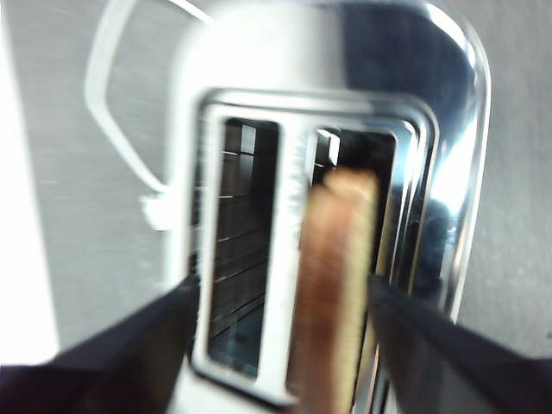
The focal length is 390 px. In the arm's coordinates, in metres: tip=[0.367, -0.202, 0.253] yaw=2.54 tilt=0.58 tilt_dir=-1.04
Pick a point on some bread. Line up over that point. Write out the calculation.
Bread: pixel (335, 276)
Going straight down, the gripper lands at: (345, 251)
Offset right in the image ~ -0.005 m
Offset up in the image ~ -0.013 m
Image right, in the arm's axes = (cos(yaw), sin(yaw)) = (cos(2.54), sin(2.54)) = (-0.824, 0.566)
Image up, in the arm's axes = (-sin(yaw), cos(yaw)) = (-0.566, -0.824)
Move = offset right * image right + offset up * image up = -0.005 * (-0.824, 0.566) + (-0.013) * (-0.566, -0.824) = (0.011, 0.008) m
Target = tip + move = (0.367, -0.202) + (0.011, 0.008) = (0.378, -0.194) m
Length of the move = sqrt(0.011**2 + 0.008**2) = 0.014 m
Already lined up (within 0.02 m)? 0.014 < 0.02, so yes
